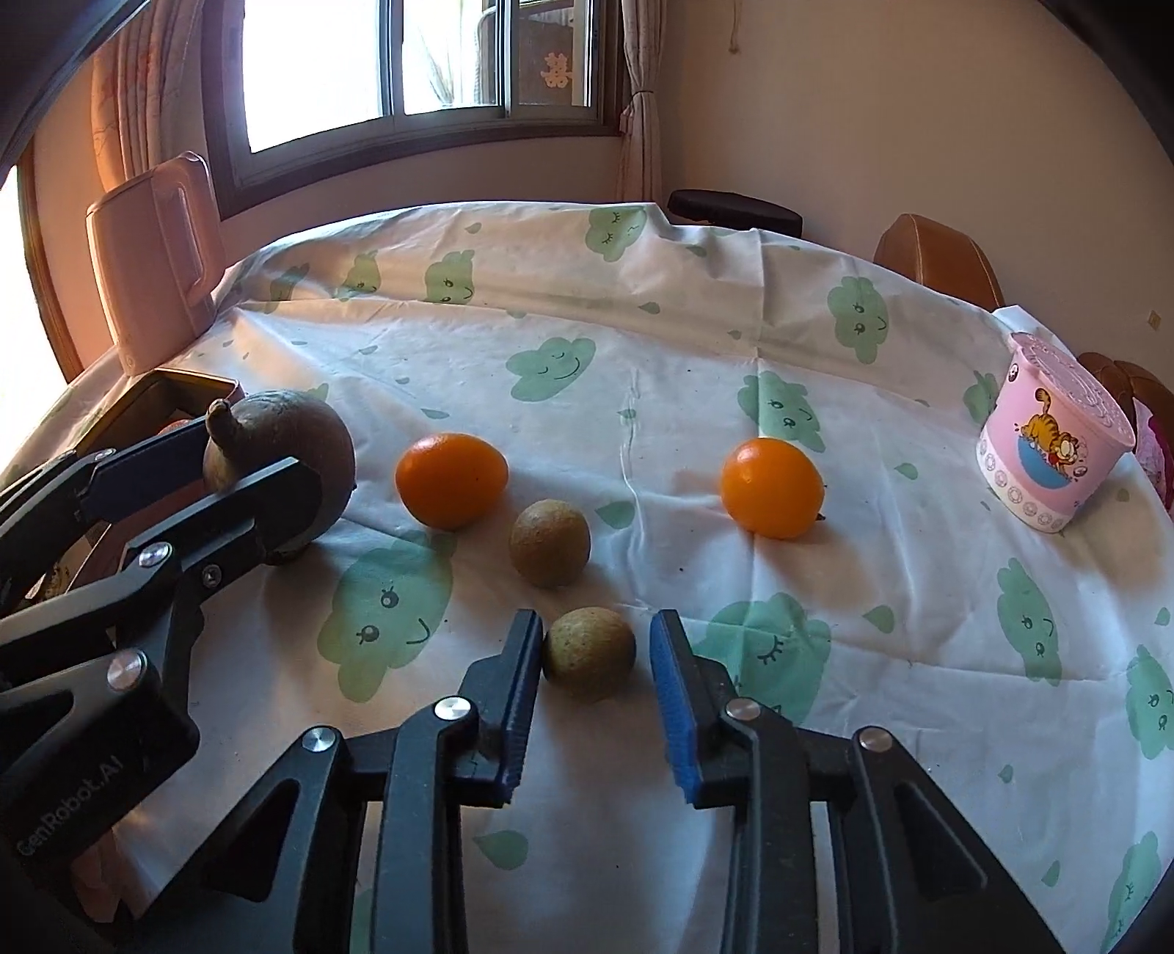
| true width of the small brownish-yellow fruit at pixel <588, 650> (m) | 0.024 |
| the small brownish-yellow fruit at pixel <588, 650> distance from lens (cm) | 10.8 |
